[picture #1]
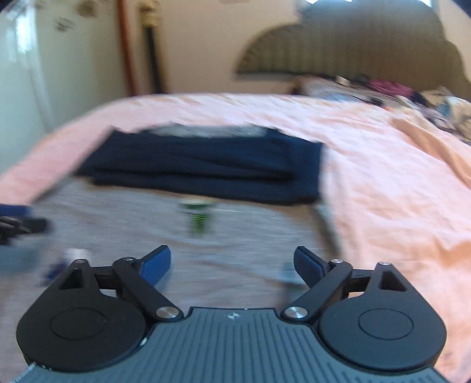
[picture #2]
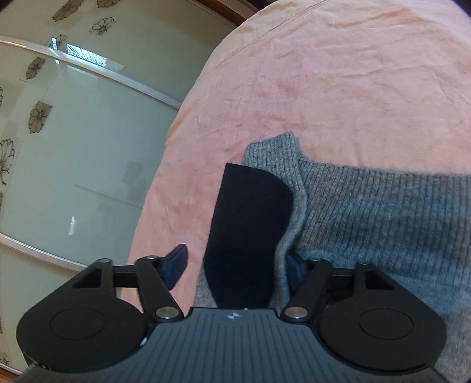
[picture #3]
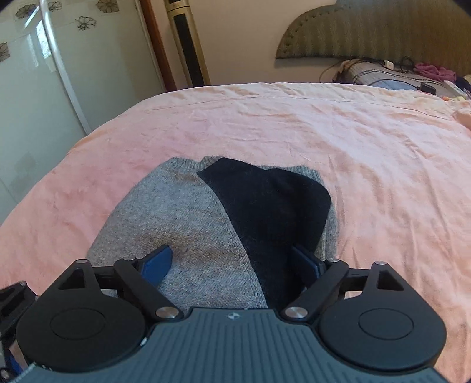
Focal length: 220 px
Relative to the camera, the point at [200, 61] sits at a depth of 1.027 metres.
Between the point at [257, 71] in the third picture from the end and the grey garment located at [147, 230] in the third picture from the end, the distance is 1.247 metres.
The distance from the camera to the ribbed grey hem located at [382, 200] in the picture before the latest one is 0.108 metres.
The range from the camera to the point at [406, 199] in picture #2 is 0.096 metres.
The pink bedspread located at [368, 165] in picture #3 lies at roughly 0.222 metres from the camera.
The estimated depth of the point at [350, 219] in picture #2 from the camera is 0.122 metres.
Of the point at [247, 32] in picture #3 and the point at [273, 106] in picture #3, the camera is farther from the point at [247, 32] in picture #3.
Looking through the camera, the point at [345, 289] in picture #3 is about 0.082 metres away.
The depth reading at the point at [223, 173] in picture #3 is 0.183 metres.
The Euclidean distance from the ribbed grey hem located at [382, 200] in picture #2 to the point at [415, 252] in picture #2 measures 0.041 metres.
